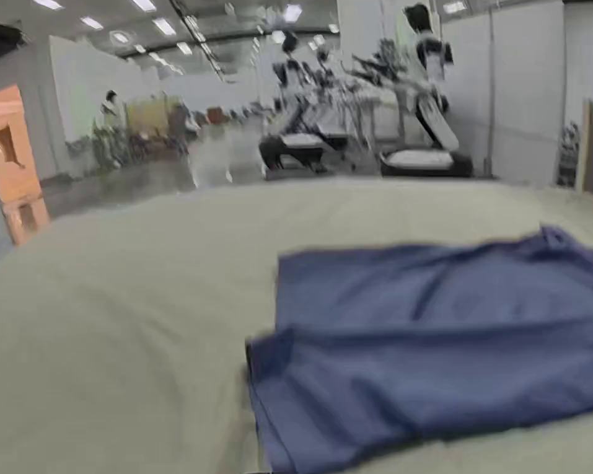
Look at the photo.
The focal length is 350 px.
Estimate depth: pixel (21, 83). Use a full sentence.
From the viewpoint of this photo, pixel (21, 83) is 5.310 m away.
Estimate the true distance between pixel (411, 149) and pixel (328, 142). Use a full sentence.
Pixel (411, 149) and pixel (328, 142) sit about 2.429 m from each other.
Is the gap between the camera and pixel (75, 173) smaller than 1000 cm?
yes
